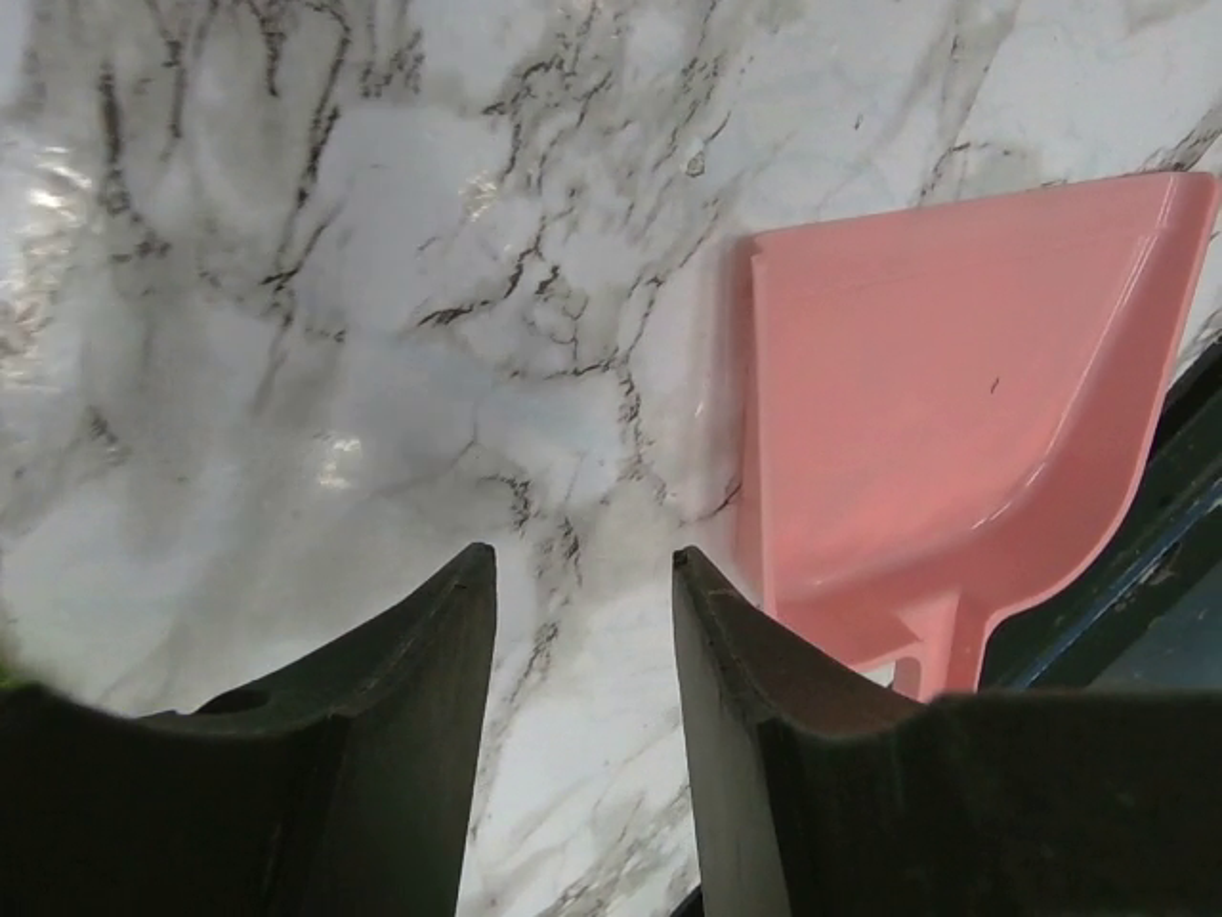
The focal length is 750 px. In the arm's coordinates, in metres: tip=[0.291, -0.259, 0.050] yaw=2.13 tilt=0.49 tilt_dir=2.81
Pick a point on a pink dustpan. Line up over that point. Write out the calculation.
Pink dustpan: at (961, 362)
Spot straight below the gripper: (534, 477)
Error right in the picture ≈ 0.125 m
Error up in the picture ≈ 0.008 m
Picture right, in the arm's axes = (cos(yaw), sin(yaw)) = (cos(2.13), sin(2.13)) = (-0.531, 0.848)
Picture up, in the arm's axes = (-sin(yaw), cos(yaw)) = (-0.848, -0.531)
Move = error right × picture right + error up × picture up = 0.125 × (-0.531, 0.848) + 0.008 × (-0.848, -0.531) = (-0.073, 0.102) m
Goal = tip + move = (0.291, -0.259) + (-0.073, 0.102) = (0.218, -0.157) m
Length of the move = √((-0.073)² + 0.102²) = 0.125 m
Lined up before the move (within 0.02 m)? 0.125 ≥ 0.02, so no
